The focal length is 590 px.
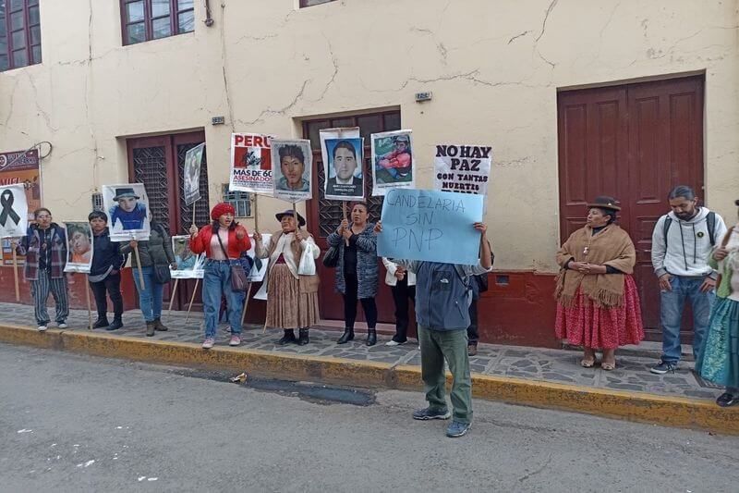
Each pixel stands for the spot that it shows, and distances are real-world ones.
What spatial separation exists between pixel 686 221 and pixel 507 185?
2.04 meters

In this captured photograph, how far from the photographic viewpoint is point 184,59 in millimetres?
9258

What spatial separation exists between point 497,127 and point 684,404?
144 inches

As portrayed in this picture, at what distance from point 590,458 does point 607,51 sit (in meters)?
4.42

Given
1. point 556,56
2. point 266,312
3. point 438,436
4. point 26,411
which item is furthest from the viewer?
point 266,312

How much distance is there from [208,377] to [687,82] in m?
6.27

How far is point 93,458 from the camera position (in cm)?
451

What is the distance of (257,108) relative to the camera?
8703mm

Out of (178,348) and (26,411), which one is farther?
(178,348)

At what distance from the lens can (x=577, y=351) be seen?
6.76m

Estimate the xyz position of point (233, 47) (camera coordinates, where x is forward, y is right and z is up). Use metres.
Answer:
(8.84, -2.04, 2.97)

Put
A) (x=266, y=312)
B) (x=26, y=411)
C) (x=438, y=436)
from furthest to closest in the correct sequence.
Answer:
(x=266, y=312), (x=26, y=411), (x=438, y=436)

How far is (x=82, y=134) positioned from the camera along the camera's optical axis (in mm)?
10289

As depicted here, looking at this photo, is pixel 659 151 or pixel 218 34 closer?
pixel 659 151

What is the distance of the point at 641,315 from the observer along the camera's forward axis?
21.8 feet

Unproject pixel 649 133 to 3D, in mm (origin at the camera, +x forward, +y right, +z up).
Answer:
(6578, 3119, 1254)

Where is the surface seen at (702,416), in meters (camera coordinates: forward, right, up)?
(4.89, 2.75, -1.41)

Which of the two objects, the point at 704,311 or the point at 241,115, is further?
the point at 241,115

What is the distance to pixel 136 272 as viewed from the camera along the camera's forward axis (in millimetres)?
8352

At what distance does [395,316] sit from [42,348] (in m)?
5.26

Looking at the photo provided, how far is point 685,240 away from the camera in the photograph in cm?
569

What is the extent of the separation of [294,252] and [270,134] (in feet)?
6.99

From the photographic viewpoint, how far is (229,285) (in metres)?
7.40
